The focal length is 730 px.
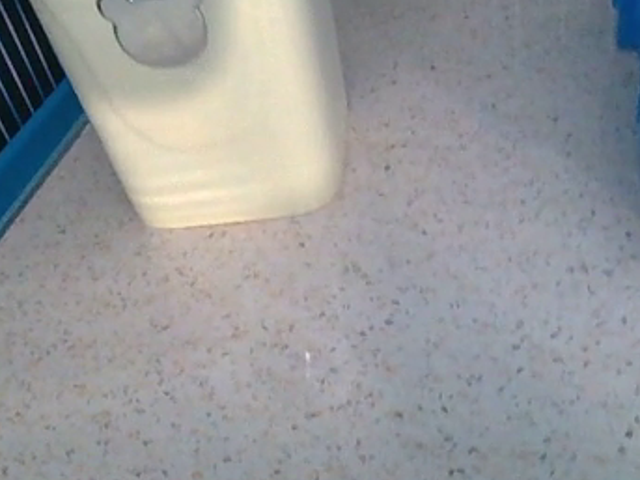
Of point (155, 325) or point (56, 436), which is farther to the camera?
point (155, 325)

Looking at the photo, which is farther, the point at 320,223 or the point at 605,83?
the point at 605,83

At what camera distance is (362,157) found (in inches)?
16.05

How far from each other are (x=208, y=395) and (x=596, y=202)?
0.652 ft

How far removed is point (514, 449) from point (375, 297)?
0.09 m

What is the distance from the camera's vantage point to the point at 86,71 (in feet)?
1.07

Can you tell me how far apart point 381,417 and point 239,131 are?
148 millimetres

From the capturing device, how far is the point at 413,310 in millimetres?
318

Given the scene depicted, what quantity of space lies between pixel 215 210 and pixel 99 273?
69 mm

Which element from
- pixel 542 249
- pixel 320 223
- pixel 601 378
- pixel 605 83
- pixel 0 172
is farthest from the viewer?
pixel 0 172

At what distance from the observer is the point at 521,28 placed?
19.03 inches

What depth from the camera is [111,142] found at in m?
0.36

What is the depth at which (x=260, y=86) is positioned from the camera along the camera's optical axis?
12.95 inches

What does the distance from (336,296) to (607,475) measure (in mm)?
133

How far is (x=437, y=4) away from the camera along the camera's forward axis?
535mm

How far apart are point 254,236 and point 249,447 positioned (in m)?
0.12

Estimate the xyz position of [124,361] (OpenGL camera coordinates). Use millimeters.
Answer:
(-89, -55, -327)

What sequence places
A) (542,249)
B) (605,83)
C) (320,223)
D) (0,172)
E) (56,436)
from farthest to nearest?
(0,172)
(605,83)
(320,223)
(542,249)
(56,436)

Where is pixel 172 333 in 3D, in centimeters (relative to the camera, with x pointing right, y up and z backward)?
(-6.8, -4.3, -33.5)

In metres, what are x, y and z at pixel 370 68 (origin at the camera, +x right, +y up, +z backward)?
(0.033, 0.114, -0.482)

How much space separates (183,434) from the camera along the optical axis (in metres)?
0.29

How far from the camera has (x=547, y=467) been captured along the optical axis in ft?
0.83

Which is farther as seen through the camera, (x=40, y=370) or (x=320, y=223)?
(x=320, y=223)
